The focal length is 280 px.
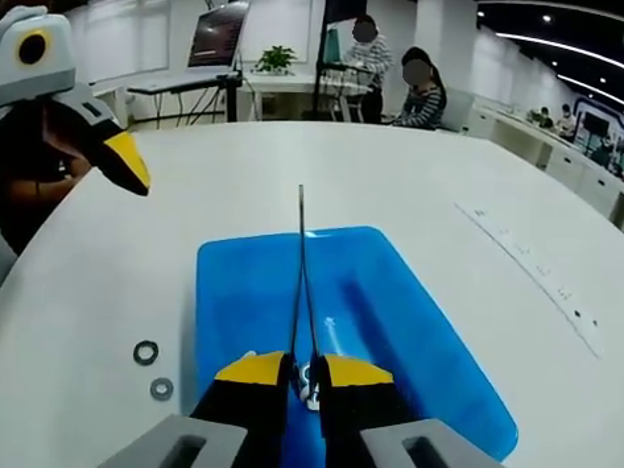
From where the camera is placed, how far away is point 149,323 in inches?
6.57

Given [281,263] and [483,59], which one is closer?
[281,263]

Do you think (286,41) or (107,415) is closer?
(107,415)

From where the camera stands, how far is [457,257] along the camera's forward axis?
0.26 m

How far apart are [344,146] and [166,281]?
427 mm

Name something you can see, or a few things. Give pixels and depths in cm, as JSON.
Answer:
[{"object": "tweezers", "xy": [301, 264], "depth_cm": 18.4}, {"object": "container", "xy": [409, 328], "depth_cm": 15.1}]

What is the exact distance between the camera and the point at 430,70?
1.63 m

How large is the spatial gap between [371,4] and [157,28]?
10.946ft

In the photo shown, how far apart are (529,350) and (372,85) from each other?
2.48 m

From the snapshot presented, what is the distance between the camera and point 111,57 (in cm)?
281.1

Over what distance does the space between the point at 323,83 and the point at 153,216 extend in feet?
6.54

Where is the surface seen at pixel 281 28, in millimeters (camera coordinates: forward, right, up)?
(3434, -454, 3178)

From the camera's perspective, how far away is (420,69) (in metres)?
1.66

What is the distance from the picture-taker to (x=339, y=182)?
382 millimetres

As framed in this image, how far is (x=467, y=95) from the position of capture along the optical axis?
1.71m

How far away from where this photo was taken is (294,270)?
0.634 feet

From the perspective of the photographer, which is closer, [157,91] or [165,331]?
[165,331]

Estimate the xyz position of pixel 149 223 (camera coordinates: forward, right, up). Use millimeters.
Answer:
(265, -175, 11)
